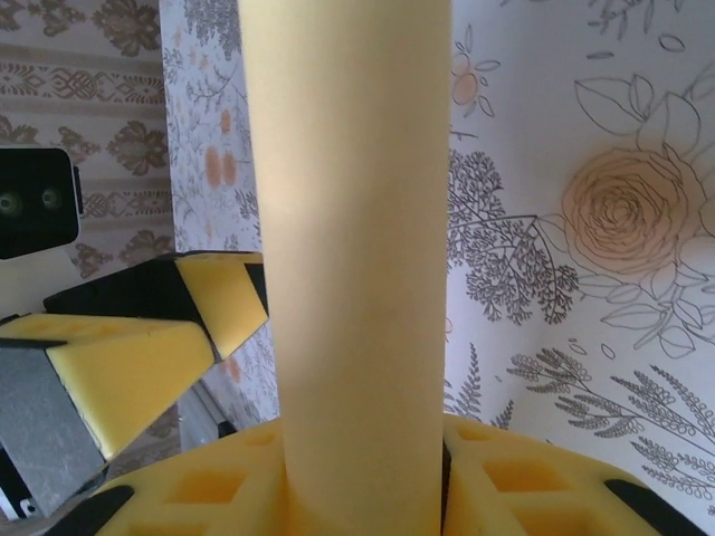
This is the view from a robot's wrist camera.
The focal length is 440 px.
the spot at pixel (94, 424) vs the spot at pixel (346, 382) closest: The spot at pixel (346, 382).
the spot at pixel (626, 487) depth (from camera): 61 mm.
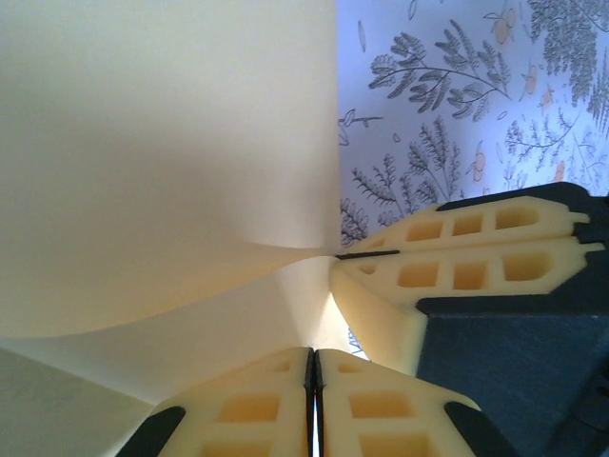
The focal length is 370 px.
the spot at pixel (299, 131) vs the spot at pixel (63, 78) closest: The spot at pixel (63, 78).
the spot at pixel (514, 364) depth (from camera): 76 mm.
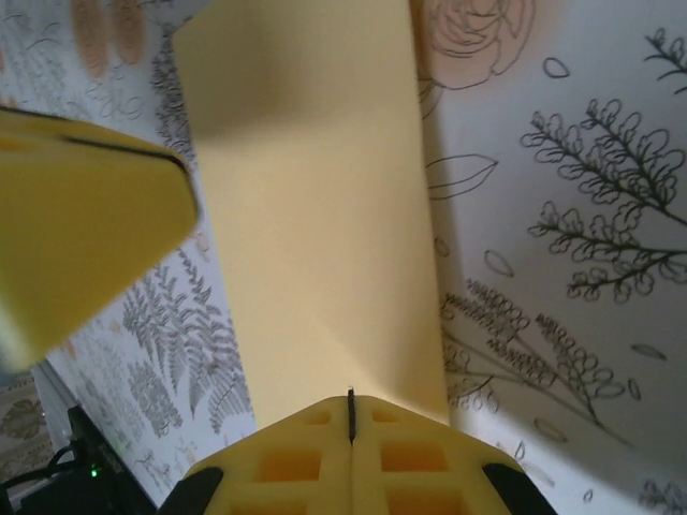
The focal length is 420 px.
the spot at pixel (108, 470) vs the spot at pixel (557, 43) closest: The spot at pixel (557, 43).
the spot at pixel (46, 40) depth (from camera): 227 mm.
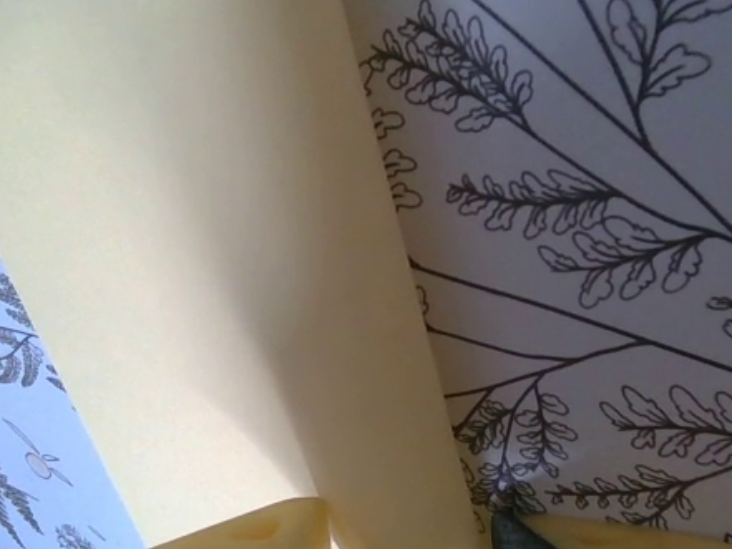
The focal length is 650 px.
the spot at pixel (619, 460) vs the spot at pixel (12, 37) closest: The spot at pixel (619, 460).
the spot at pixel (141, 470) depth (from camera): 134 mm.
